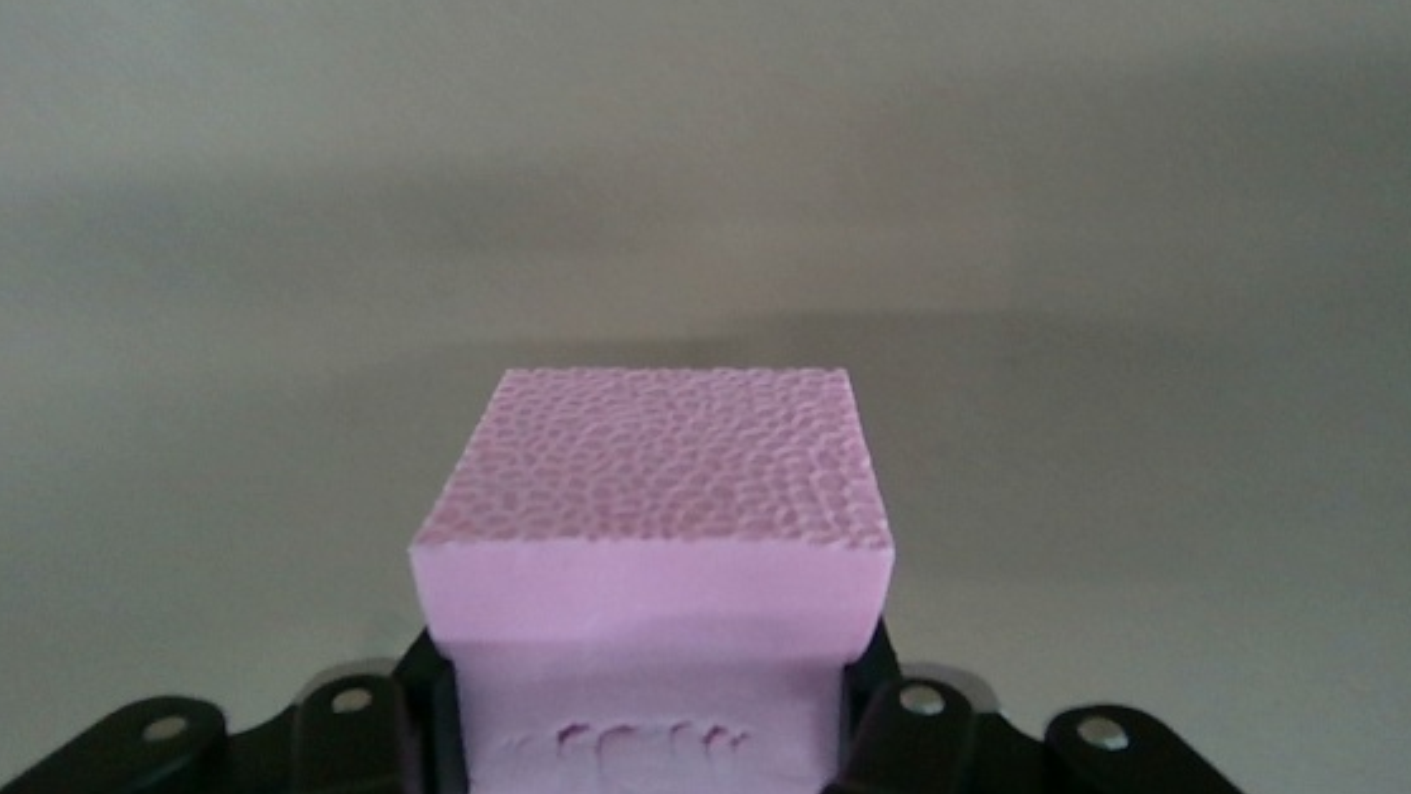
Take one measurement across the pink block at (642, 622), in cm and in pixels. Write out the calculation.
Actual span ≈ 5.7 cm
Endpoints: (428, 622), (873, 622)
Apparent span = 873 − 428 = 445 px
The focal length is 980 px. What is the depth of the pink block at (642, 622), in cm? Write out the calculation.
Distance from the camera = focal length × actual span ÷ apparent span = 980 × 5.7 ÷ 445 = 12.6 cm
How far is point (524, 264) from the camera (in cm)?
23.0
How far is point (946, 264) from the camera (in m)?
0.228
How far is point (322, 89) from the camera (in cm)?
22.0
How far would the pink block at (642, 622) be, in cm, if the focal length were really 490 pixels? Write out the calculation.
Distance from the camera = focal length × actual span ÷ apparent span = 490 × 5.7 ÷ 445 = 6.3 cm
